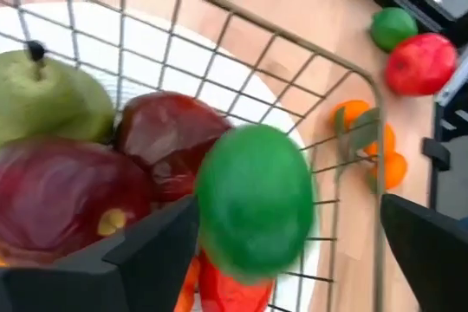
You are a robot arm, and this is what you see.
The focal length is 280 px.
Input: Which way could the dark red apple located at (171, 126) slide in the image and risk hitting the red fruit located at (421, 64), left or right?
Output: Right
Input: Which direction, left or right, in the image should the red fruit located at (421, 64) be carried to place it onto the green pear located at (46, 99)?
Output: Left
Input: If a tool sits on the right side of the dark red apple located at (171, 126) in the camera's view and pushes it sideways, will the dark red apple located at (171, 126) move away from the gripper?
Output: Yes
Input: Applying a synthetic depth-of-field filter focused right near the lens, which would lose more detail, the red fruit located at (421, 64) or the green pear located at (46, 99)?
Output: The red fruit
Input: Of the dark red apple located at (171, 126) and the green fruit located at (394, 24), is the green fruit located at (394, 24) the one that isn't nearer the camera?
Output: Yes
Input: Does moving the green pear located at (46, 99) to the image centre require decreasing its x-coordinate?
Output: No
